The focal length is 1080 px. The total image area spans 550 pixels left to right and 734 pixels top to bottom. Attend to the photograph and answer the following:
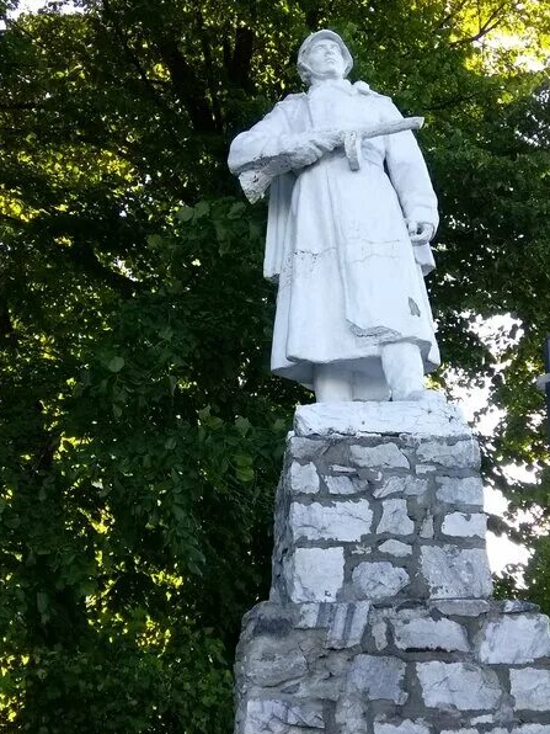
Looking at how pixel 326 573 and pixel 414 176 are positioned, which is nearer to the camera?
pixel 326 573

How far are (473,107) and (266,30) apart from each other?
183 cm

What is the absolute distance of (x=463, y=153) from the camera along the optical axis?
7.76m

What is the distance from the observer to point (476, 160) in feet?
25.6

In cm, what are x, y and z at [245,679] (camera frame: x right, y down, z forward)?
(-11, 112, 387)

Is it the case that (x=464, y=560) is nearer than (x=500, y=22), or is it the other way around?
(x=464, y=560)

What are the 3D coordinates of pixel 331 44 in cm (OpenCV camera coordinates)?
(28, -161, 540)

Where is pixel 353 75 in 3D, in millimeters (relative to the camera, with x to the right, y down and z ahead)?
(580, -2139, 7918)

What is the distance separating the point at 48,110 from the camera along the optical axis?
375 inches

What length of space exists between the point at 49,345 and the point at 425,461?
5209 millimetres

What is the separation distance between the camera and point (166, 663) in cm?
685

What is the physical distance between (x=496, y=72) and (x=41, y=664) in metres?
7.26

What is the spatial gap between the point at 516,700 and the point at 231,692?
3.31m

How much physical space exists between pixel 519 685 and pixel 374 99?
9.23ft

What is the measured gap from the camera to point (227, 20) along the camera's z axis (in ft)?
29.7

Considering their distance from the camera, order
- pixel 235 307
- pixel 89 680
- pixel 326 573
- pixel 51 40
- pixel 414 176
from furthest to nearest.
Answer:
pixel 51 40 > pixel 235 307 > pixel 89 680 > pixel 414 176 > pixel 326 573

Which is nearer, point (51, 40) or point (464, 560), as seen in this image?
point (464, 560)

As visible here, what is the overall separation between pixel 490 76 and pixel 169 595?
5349 millimetres

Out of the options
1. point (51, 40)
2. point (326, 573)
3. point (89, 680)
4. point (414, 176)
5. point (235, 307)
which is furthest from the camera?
point (51, 40)

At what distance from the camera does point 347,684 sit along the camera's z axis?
3865mm

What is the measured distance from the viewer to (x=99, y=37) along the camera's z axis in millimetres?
9537

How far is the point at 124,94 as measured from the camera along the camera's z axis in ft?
30.0

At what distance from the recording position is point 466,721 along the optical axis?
3.81 metres
